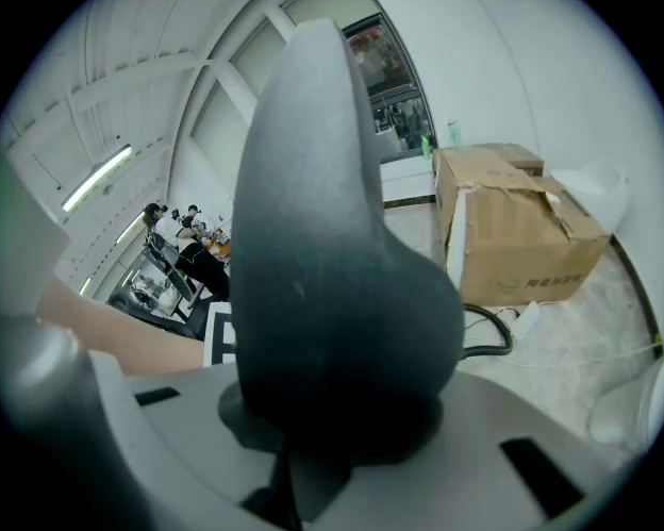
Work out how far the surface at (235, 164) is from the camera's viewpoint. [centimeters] around 217 cm
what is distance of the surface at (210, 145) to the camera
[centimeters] around 200 cm
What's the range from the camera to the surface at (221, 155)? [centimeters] around 212 cm
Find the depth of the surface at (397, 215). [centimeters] around 154 cm
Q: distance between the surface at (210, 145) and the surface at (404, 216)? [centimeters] around 332 cm
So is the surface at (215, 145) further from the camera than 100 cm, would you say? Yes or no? yes
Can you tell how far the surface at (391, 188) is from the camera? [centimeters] around 153 cm
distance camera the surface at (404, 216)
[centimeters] around 148 cm
